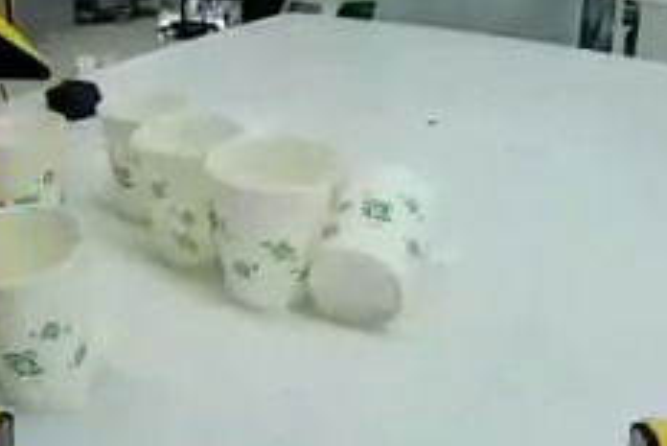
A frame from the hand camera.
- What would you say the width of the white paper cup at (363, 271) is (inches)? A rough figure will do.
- 2 inches.
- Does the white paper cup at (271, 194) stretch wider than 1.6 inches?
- Yes.
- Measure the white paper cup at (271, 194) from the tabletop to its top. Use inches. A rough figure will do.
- 3 inches.
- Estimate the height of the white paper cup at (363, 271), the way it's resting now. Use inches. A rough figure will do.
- 3 inches.
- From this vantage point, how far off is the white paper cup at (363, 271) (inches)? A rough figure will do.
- 13 inches.
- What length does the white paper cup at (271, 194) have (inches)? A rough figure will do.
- 4 inches.
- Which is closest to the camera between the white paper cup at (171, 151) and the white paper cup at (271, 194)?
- The white paper cup at (271, 194).
